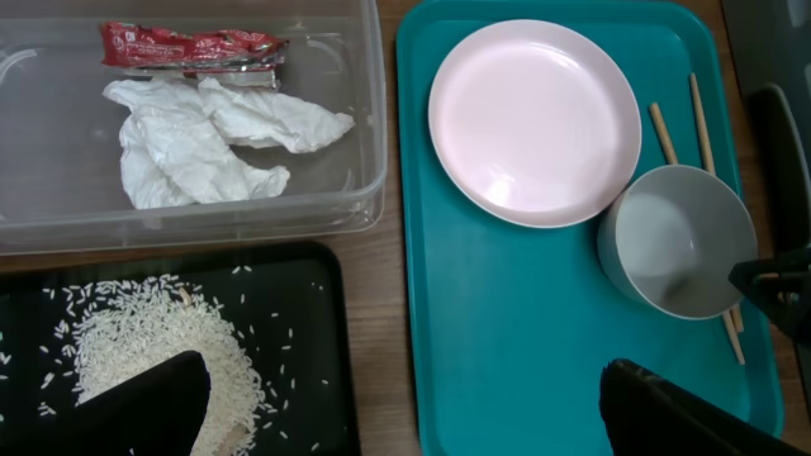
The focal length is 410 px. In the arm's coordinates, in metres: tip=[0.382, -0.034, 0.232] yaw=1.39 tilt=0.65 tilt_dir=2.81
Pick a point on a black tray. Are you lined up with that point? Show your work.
Black tray: pixel (292, 286)
Going straight down, the gripper lands at: (371, 325)
Gap right in the image ~ -0.062 m
Gap up in the image ~ 0.030 m
Image right, in the arm's axes = (cos(yaw), sin(yaw)) = (cos(1.39), sin(1.39)) = (0.180, 0.984)
Image up, in the arm's axes = (-sin(yaw), cos(yaw)) = (-0.984, 0.180)
Move = gap right * image right + gap up * image up = -0.062 * (0.180, 0.984) + 0.030 * (-0.984, 0.180) = (-0.041, -0.056) m
Goal = tip + move = (0.382, -0.034) + (-0.041, -0.056) = (0.341, -0.090) m
Distance to move = sqrt((-0.041)**2 + (-0.056)**2) = 0.069 m
Lined up (within 0.02 m)? 0.069 >= 0.02, so no
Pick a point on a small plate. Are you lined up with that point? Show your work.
Small plate: pixel (534, 112)
Going straight down, the gripper lands at: (371, 325)
Gap right in the image ~ 0.141 m
Gap up in the image ~ 0.188 m
Image right, in the arm's axes = (cos(yaw), sin(yaw)) = (cos(1.39), sin(1.39)) = (0.180, 0.984)
Image up, in the arm's axes = (-sin(yaw), cos(yaw)) = (-0.984, 0.180)
Move = gap right * image right + gap up * image up = 0.141 * (0.180, 0.984) + 0.188 * (-0.984, 0.180) = (-0.160, 0.173) m
Goal = tip + move = (0.382, -0.034) + (-0.160, 0.173) = (0.222, 0.139) m
Distance to move = sqrt((-0.160)**2 + 0.173**2) = 0.236 m
Lined up (within 0.02 m)? 0.236 >= 0.02, so no
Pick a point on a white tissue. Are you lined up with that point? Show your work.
White tissue: pixel (260, 118)
Going straight down, the gripper lands at: (371, 325)
Gap right in the image ~ -0.085 m
Gap up in the image ~ 0.149 m
Image right, in the arm's axes = (cos(yaw), sin(yaw)) = (cos(1.39), sin(1.39)) = (0.180, 0.984)
Image up, in the arm's axes = (-sin(yaw), cos(yaw)) = (-0.984, 0.180)
Move = gap right * image right + gap up * image up = -0.085 * (0.180, 0.984) + 0.149 * (-0.984, 0.180) = (-0.162, -0.057) m
Goal = tip + move = (0.382, -0.034) + (-0.162, -0.057) = (0.220, -0.091) m
Distance to move = sqrt((-0.162)**2 + (-0.057)**2) = 0.172 m
Lined up (within 0.02 m)? 0.172 >= 0.02, so no
